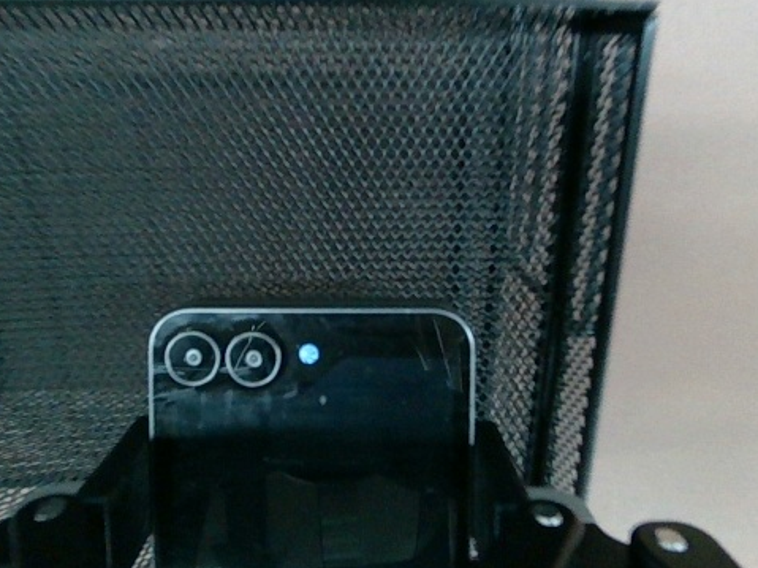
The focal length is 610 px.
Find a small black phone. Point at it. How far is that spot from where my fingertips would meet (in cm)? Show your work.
Where the fingertips would meet: at (321, 443), depth ≈ 16.4 cm
Small black phone: at (314, 427), depth ≈ 14.0 cm
Ahead = object depth - fingertip depth = 14.0 - 16.4 = -2.4 cm
Right of the fingertips ≈ 0.0 cm
Down from the fingertips ≈ -1.2 cm
Distance = √(ahead² + right² + down²) = √((-2.4)² + 0.0² + (-1.2)²) = 2.7 cm
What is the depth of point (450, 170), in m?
0.29
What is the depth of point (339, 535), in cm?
14.0
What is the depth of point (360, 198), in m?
0.29
